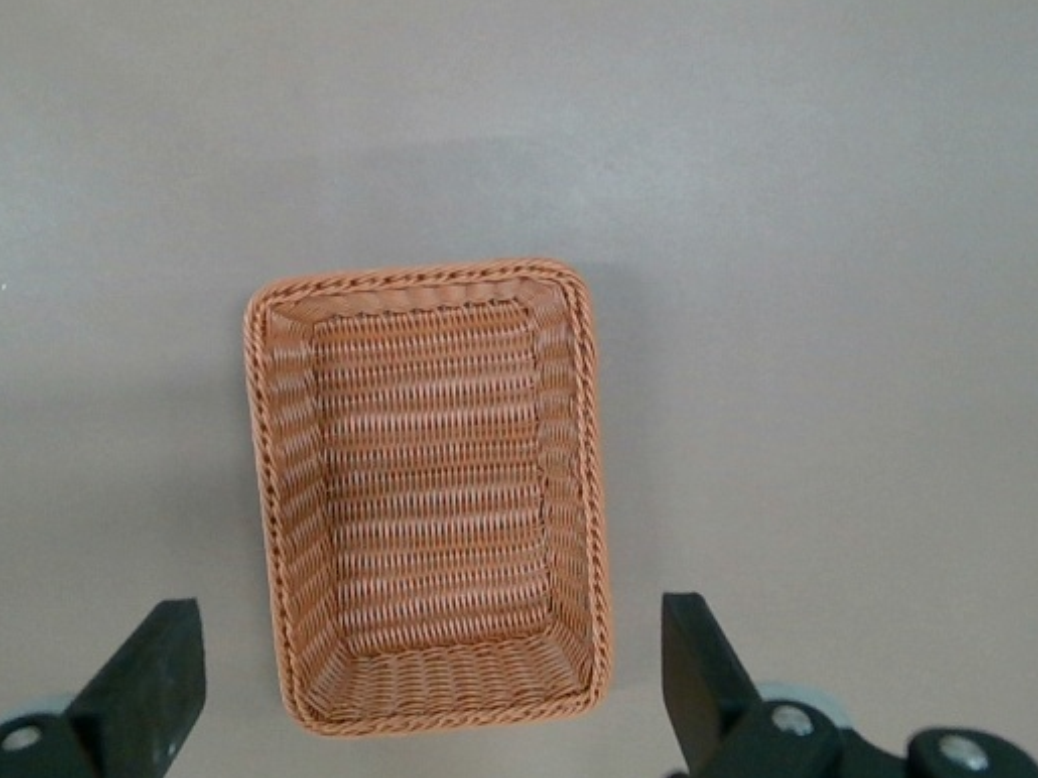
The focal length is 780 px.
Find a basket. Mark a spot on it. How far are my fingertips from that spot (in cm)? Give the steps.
Where the fingertips would meet: at (433, 609), depth ≈ 16.4 cm
Basket: at (424, 398), depth ≈ 60.6 cm
Forward = object depth − fingertip depth = 60.6 − 16.4 = 44.2 cm
Right of the fingertips ≈ -3.6 cm
Down from the fingertips ≈ -0.4 cm
Total distance = √(forward² + right² + down²) = √(44.2² + (-3.6)² + (-0.4)²) = 44.3 cm
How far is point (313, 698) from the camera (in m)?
0.58
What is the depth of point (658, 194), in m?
0.60
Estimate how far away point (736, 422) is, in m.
0.61
